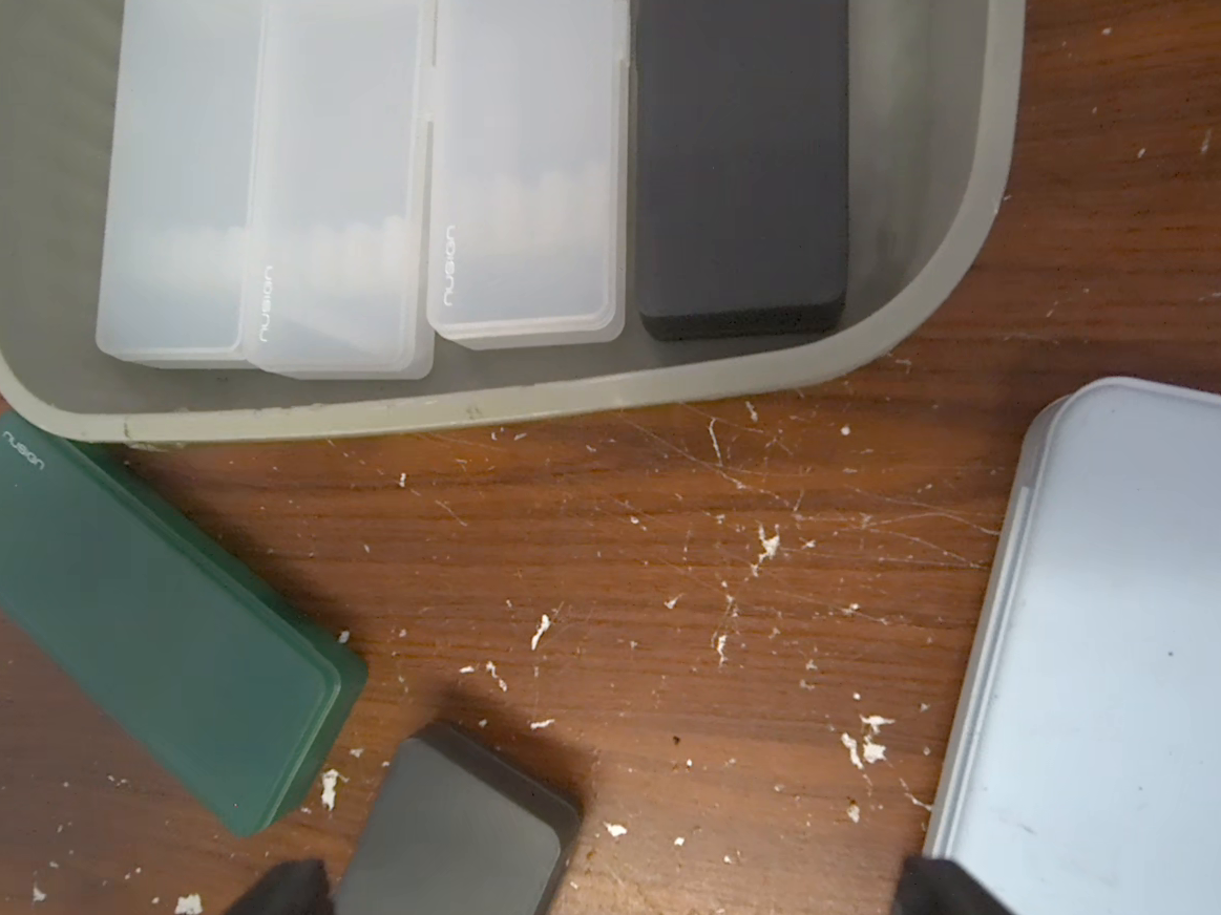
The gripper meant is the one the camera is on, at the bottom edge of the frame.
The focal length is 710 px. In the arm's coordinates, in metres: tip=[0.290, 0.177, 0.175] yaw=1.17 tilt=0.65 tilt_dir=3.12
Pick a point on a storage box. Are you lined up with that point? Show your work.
Storage box: at (16, 90)
Spot straight below the gripper: (698, 721)
Error right in the picture ≈ -0.263 m
Error up in the picture ≈ 0.225 m
Picture right, in the arm's axes = (cos(yaw), sin(yaw)) = (cos(1.17), sin(1.17)) = (0.390, 0.921)
Picture up, in the arm's axes = (-sin(yaw), cos(yaw)) = (-0.921, 0.390)
Move = error right * picture right + error up * picture up = -0.263 * (0.390, 0.921) + 0.225 * (-0.921, 0.390) = (-0.310, -0.154) m
Target = tip + move = (0.290, 0.177) + (-0.310, -0.154) = (-0.020, 0.023) m
Distance to move = sqrt((-0.310)^2 + (-0.154)^2) = 0.346 m
Lined up (within 0.02 m)? 0.346 >= 0.02, so no
